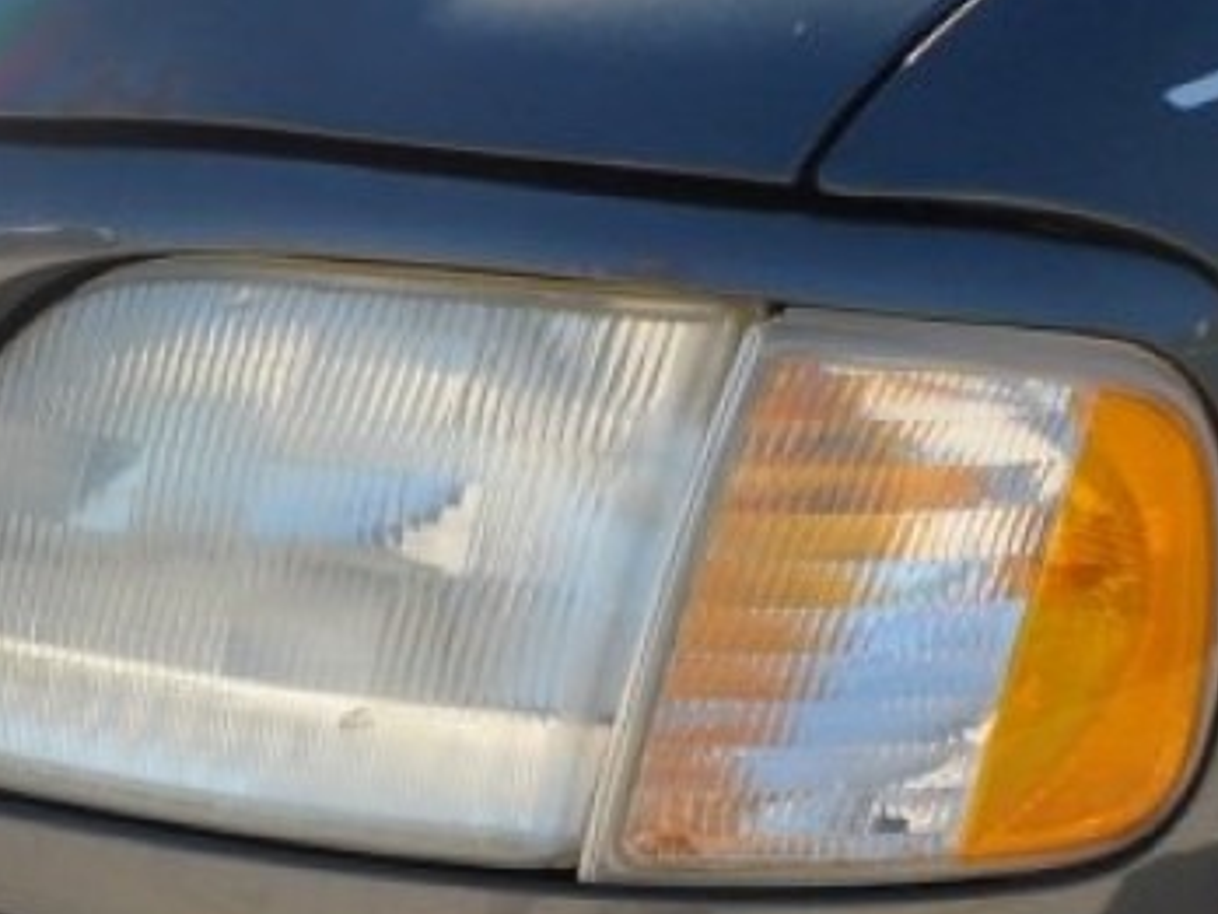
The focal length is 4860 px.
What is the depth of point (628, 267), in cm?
181.7
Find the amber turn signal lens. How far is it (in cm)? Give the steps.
Location: (932, 621)
Endpoints: (610, 873), (1191, 414)
Size in the image = √((1191 - 610)² + (873 - 414)²) = 740 px
Actual size ≈ 28.2 cm
Distance = focal length × actual size / size in the image = 4860 × 28.2 / 740 = 185.2 cm
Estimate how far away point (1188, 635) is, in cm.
186.4
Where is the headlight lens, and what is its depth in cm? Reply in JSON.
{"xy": [540, 579], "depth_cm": 186.1}
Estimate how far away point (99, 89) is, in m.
1.858
